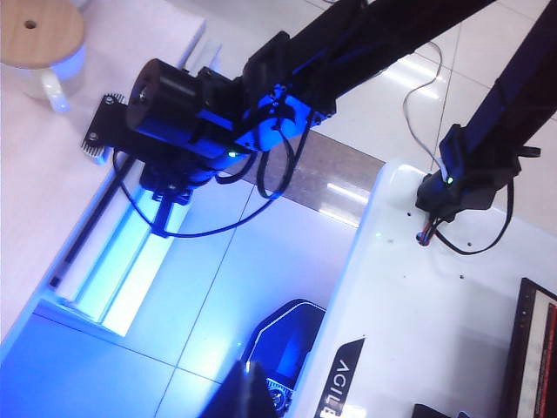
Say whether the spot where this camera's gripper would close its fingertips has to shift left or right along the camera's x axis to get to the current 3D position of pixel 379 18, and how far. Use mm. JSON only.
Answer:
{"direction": "right", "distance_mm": 68}

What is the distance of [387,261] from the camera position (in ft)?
1.66

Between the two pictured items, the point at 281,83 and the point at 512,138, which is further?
the point at 512,138

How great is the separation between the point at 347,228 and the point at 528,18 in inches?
63.96

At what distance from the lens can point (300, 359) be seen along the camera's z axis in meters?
1.05

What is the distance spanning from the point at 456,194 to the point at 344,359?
22.7cm

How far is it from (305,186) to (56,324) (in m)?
0.85

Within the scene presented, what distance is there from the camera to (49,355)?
102.4 centimetres

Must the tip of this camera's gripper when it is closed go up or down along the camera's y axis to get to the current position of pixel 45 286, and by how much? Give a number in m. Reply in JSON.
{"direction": "down", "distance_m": 0.042}

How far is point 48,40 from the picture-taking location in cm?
41.8

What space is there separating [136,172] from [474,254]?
18.10 inches

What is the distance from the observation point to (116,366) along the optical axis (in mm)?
1053

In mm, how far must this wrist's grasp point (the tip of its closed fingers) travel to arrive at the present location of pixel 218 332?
1111

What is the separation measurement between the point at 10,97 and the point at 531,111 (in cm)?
55.2

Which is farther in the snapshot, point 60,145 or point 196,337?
point 196,337

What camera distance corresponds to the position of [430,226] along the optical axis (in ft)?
1.73

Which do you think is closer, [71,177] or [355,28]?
[355,28]

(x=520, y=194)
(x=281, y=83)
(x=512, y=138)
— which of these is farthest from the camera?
(x=520, y=194)

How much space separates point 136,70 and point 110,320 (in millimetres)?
521

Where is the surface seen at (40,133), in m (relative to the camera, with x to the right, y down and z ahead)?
(-0.286, -0.089, 0.463)

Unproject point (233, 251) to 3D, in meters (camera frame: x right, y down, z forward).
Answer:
(-0.165, 0.130, 1.241)

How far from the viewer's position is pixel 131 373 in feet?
3.46

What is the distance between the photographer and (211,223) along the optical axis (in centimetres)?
125.7

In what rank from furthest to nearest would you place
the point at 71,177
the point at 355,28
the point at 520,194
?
the point at 520,194
the point at 71,177
the point at 355,28

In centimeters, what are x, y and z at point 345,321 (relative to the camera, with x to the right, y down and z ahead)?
(6.9, 13.1, 46.3)

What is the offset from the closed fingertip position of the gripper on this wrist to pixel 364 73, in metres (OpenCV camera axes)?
(0.062, -0.130, 0.172)

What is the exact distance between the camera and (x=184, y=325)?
1.13 metres
